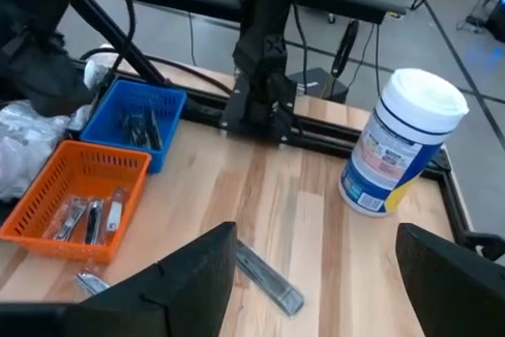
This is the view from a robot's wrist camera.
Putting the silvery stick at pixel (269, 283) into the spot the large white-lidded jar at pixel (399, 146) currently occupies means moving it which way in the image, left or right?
right
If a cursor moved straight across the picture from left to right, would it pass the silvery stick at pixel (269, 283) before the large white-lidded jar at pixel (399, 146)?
yes
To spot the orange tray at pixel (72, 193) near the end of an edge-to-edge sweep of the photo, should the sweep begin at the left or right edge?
right
